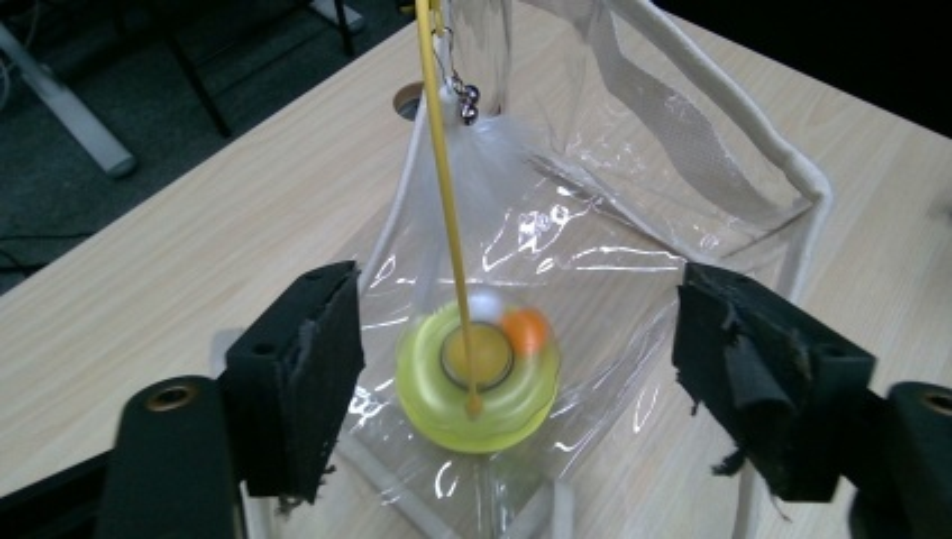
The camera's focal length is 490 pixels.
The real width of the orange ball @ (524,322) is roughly 21 mm.
